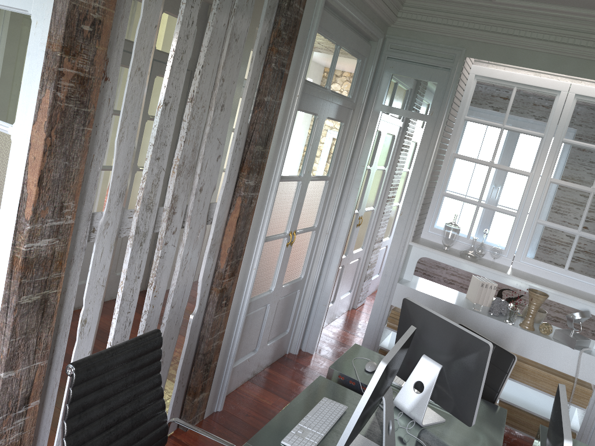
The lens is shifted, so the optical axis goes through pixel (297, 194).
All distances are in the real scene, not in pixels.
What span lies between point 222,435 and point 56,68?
2378 millimetres

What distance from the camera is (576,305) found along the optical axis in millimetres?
3725

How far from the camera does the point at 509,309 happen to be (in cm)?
376

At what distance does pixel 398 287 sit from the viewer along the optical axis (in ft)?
13.4

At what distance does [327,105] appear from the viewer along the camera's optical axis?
11.7 feet

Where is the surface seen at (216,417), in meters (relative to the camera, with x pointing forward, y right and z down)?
(3.22, -0.51, 1.40)

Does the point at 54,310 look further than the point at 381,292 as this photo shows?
No

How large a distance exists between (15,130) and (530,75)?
3.55 m

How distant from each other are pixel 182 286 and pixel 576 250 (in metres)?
2.95

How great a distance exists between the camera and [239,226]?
9.38ft

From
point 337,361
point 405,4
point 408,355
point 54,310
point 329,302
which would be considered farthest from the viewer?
point 329,302

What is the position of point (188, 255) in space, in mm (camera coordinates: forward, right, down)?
(2575, -545, 305)

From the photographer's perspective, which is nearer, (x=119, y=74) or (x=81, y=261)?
(x=81, y=261)

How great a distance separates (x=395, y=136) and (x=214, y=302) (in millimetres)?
3093

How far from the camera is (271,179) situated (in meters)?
3.04

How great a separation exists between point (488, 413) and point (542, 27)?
2.51 metres

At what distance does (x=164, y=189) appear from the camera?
4671mm

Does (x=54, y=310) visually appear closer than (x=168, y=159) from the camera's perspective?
Yes

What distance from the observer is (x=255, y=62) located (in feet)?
8.55

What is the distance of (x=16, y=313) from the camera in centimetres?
170

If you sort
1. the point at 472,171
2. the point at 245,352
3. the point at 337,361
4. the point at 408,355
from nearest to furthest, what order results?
the point at 408,355
the point at 337,361
the point at 245,352
the point at 472,171

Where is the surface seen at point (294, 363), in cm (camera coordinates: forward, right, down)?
(417, -2, 138)

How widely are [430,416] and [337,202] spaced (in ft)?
6.57
